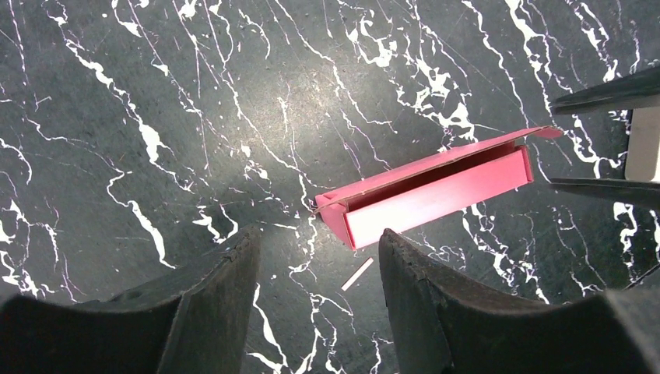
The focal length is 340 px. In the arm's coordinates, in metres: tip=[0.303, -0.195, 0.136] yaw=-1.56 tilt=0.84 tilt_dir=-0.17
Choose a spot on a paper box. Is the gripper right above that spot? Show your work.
Paper box: pixel (406, 196)
Where the gripper would land: (290, 203)
Gap right in the image ≈ 0.060 m
Gap up in the image ≈ 0.011 m
Image right, in the arm's axes = (cos(yaw), sin(yaw)) = (cos(-1.56), sin(-1.56)) = (0.011, -1.000)
Image up, in the arm's axes = (-sin(yaw), cos(yaw)) = (1.000, 0.011)
Move = gap right * image right + gap up * image up = 0.060 * (0.011, -1.000) + 0.011 * (1.000, 0.011) = (0.012, -0.060) m
Goal = tip + move = (0.303, -0.195) + (0.012, -0.060) = (0.315, -0.255) m
Distance to move = sqrt(0.012^2 + (-0.060)^2) = 0.061 m
Lined up (within 0.02 m)? 0.061 >= 0.02, so no
